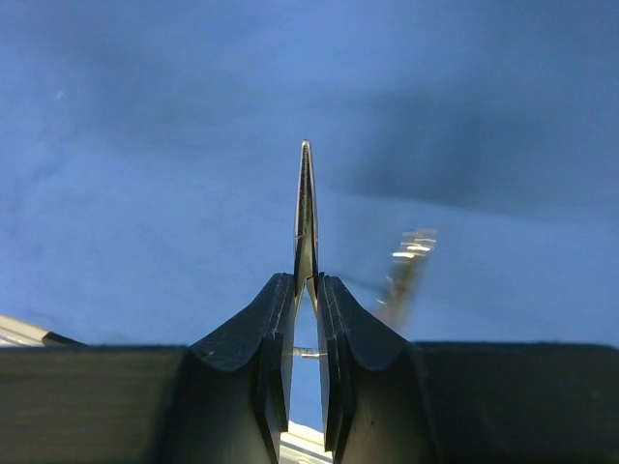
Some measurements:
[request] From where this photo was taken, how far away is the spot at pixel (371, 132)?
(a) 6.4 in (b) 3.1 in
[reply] (a) 6.4 in
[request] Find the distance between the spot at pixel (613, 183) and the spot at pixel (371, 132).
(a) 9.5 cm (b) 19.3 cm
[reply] (a) 9.5 cm
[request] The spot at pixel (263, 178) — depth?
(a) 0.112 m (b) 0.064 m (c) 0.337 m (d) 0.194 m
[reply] (d) 0.194 m
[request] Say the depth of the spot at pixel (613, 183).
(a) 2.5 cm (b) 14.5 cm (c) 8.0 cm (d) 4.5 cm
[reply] (b) 14.5 cm
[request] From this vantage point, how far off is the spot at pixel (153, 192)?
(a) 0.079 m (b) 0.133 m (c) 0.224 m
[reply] (c) 0.224 m
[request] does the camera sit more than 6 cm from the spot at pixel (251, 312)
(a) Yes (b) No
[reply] (a) Yes
